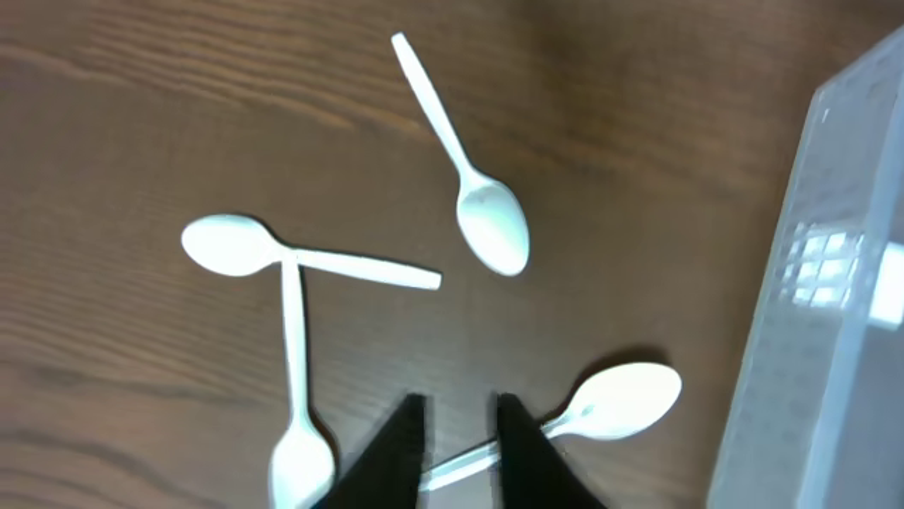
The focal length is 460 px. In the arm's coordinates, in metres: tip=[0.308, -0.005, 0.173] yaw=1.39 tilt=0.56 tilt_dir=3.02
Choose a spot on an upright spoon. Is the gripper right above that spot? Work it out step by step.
Upright spoon: at (294, 369)
Where the gripper would land: (465, 342)
Gap right in the picture ≈ -0.104 m
Gap up in the picture ≈ -0.018 m
Picture right, in the arm's axes = (cos(yaw), sin(yaw)) = (cos(1.39), sin(1.39)) = (0.180, 0.984)
Picture up, in the arm's axes = (-sin(yaw), cos(yaw)) = (-0.984, 0.180)
Move = gap right * picture right + gap up * picture up = -0.104 * (0.180, 0.984) + (-0.018) * (-0.984, 0.180) = (-0.001, -0.106) m
Goal = tip + move = (0.308, -0.005) + (-0.001, -0.106) = (0.307, -0.111) m
Distance to move = sqrt((-0.001)^2 + (-0.106)^2) = 0.106 m
Lined up (within 0.02 m)? 0.106 >= 0.02, so no
